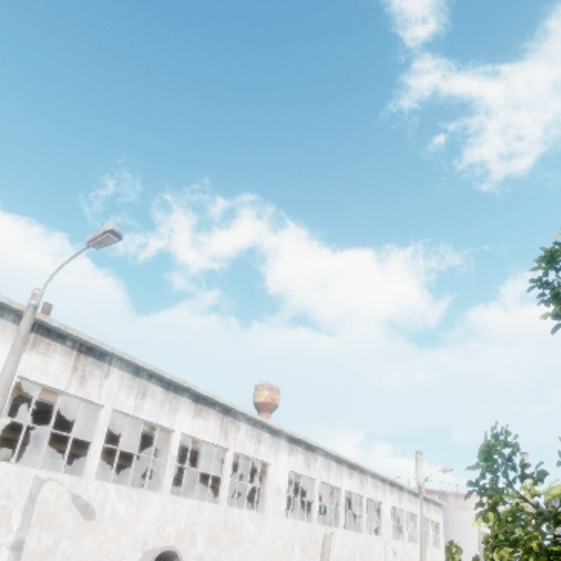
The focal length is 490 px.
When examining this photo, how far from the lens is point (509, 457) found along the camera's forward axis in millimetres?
5439

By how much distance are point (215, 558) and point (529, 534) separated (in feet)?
67.0

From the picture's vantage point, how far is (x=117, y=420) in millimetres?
22504

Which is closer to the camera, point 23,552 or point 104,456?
point 23,552

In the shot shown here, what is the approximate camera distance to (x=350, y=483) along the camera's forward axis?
3598 centimetres

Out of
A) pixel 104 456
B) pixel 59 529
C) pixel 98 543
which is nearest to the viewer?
pixel 59 529

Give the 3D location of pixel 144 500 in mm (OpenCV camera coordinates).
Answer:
(-5441, 8839, 19459)

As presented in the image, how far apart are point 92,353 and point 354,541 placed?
1028 inches

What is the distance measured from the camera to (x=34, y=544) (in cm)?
1539

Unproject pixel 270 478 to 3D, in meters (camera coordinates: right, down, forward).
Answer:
(-0.59, 11.15, 27.27)

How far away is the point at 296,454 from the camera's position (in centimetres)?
3013

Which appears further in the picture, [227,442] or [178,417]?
[227,442]

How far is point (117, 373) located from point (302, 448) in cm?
1560

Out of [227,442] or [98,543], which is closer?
[98,543]

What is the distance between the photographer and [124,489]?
18725mm

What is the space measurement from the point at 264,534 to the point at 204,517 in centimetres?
524

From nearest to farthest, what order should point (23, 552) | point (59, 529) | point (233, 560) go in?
point (23, 552), point (59, 529), point (233, 560)

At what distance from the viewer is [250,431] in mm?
26427

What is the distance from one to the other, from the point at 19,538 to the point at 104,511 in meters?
3.28

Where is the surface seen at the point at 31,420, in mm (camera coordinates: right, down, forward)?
(-17447, 9895, 34012)

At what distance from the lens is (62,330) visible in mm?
17185

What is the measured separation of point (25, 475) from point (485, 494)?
1503cm

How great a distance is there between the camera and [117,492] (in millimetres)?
18395
